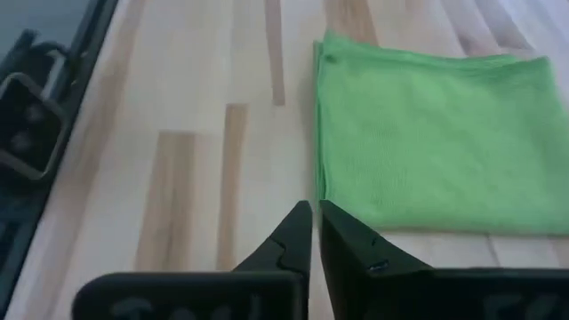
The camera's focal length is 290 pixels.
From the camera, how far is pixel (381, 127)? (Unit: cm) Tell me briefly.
22.1 cm, roughly.
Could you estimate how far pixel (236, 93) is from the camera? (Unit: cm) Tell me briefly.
Pixel (236, 93) sits about 21.9 cm away.
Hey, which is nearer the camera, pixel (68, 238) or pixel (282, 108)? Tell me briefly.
Pixel (68, 238) sits closer.
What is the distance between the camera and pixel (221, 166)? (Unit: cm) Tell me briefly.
Maybe 18.9 cm.
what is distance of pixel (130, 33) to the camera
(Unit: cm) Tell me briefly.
Estimated at 23.4 cm.
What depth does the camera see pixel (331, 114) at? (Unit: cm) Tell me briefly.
22.0 cm from the camera.
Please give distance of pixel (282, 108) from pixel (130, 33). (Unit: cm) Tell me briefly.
The distance is about 14.2 cm.
